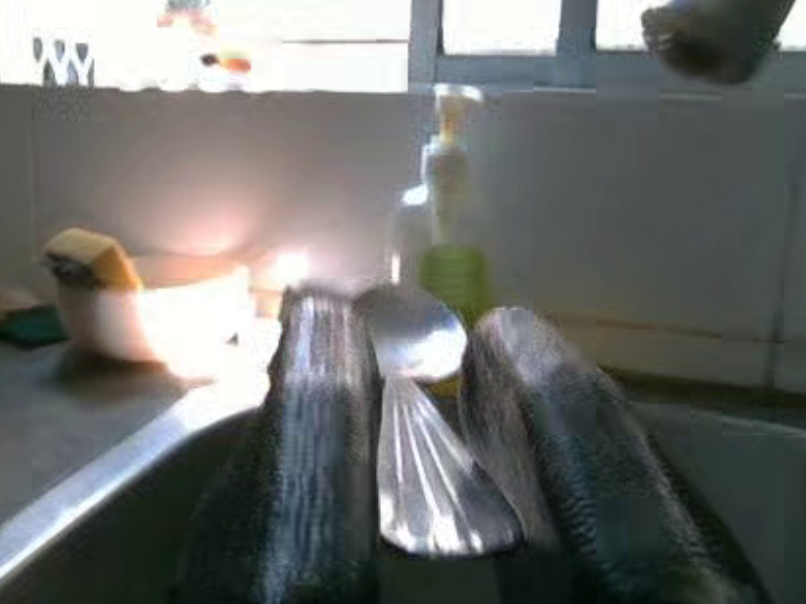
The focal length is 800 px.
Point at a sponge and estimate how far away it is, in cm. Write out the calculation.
Location: (91, 259)
Edges: (89, 287), (96, 234)
Size in pixels = √((96 − 89)² + (287 − 234)²) = 53 px
Real size ≈ 3.5 cm
Distance from the camera = focal length × real size ÷ size in pixels = 800 × 3.5 ÷ 53 = 52.8 cm
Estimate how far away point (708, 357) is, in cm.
52.7
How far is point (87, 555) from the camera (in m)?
0.35
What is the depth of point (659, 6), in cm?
28.8
